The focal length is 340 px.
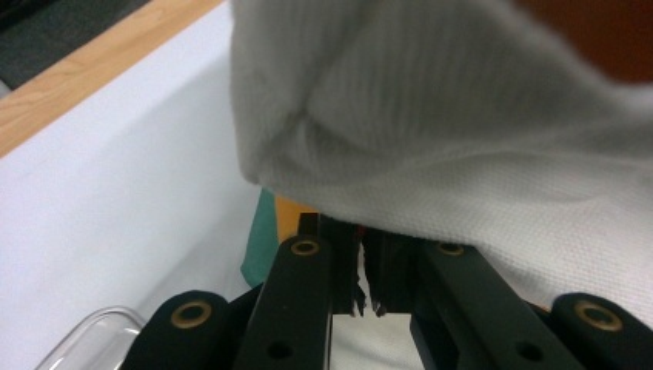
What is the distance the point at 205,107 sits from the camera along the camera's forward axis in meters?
0.230

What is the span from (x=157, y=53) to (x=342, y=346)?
9.74 inches

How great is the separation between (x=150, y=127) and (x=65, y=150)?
0.056 m

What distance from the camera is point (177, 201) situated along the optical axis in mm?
198

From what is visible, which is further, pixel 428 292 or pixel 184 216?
pixel 184 216

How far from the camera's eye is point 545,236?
0.081m

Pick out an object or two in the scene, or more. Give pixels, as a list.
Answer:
- bag (464, 139)

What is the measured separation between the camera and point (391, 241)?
3.17 inches

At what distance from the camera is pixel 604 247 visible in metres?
0.083

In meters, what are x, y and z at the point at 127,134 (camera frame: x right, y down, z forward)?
(-0.133, -0.034, 0.222)

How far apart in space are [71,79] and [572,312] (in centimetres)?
35.2

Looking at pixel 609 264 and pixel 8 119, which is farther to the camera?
pixel 8 119

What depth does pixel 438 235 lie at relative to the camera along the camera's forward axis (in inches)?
3.08

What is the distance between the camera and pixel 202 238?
187 mm

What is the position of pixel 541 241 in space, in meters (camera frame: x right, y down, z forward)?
(0.052, 0.014, 0.081)

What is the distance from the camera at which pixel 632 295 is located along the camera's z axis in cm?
8.2

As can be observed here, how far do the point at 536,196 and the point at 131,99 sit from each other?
0.829 ft

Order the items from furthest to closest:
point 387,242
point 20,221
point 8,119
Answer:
point 8,119
point 20,221
point 387,242
